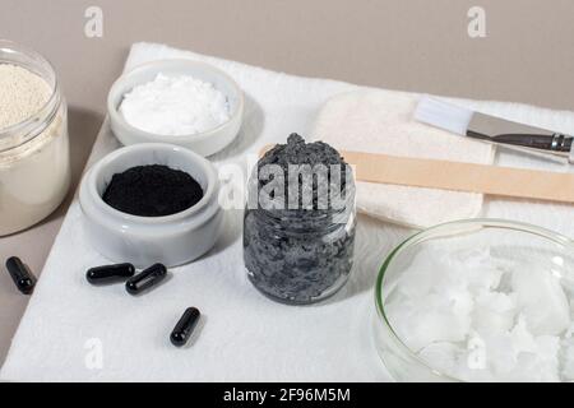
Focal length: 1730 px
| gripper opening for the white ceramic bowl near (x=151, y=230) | 6 centimetres. |
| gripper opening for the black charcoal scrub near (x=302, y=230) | 5 centimetres. |
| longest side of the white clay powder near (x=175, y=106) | 5 centimetres. |
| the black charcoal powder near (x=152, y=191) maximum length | 4 centimetres. |
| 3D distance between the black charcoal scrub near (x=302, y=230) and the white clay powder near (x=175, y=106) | 13 centimetres. |
